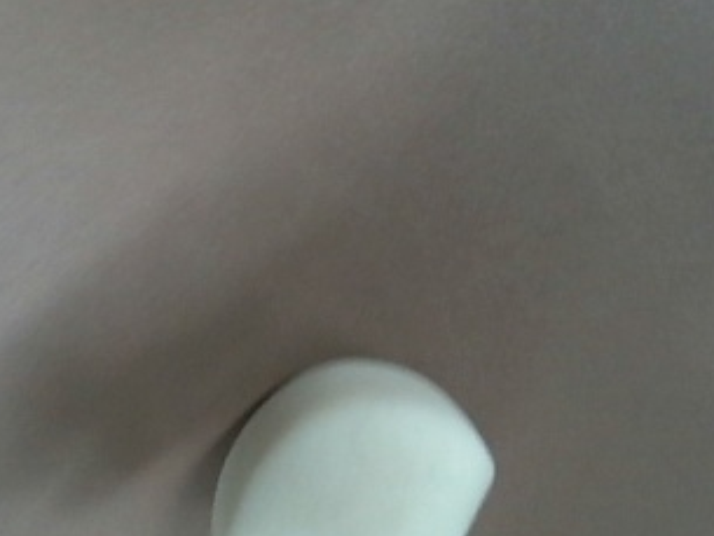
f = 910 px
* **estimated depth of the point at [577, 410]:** 20 centimeters
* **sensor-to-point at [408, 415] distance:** 17 centimeters
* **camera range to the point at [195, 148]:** 18 centimeters
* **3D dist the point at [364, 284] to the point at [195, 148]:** 4 centimeters
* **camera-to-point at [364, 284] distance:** 19 centimeters
